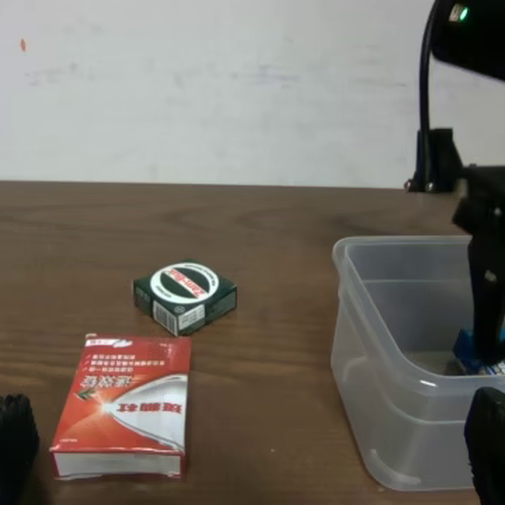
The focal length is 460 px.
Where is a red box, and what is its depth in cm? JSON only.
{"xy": [122, 420], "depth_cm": 25.5}
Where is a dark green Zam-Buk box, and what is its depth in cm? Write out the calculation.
Position in the image: (183, 295)
Endpoints: (149, 313), (225, 277)
Size in pixels = √((225 − 149)² + (313 − 277)²) = 84 px
Actual size ≈ 6.8 cm
Depth = focal length × actual size ÷ size in pixels = 460 × 6.8 ÷ 84 = 37.2 cm
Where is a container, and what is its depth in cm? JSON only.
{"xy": [407, 309], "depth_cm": 34.4}
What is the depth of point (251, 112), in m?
0.573
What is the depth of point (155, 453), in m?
0.243
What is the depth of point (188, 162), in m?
0.601
